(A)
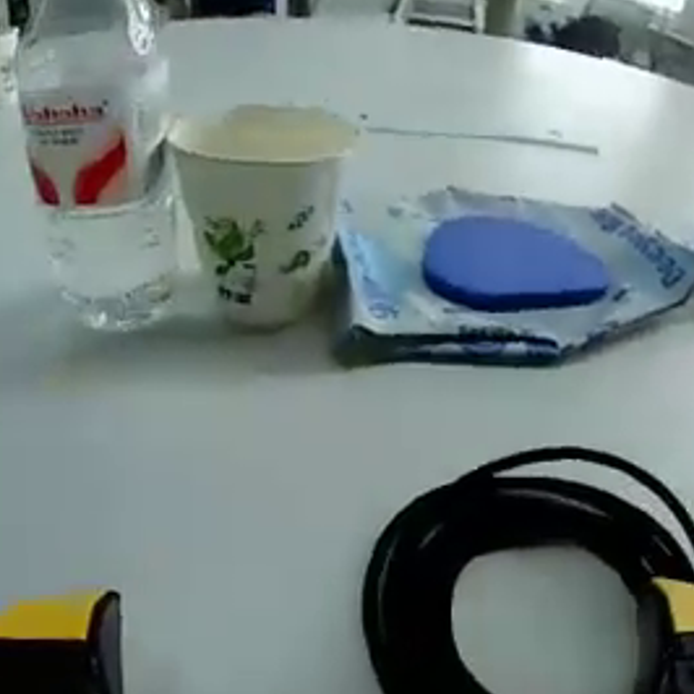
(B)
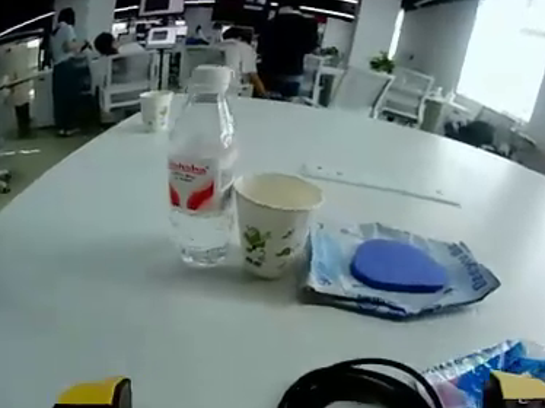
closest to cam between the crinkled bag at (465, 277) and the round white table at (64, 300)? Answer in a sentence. The round white table is closer to the camera.
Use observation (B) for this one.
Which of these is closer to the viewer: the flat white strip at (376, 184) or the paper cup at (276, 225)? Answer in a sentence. The paper cup is the nearer one.
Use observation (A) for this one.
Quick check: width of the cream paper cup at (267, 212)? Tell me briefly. About 2.3 inches.
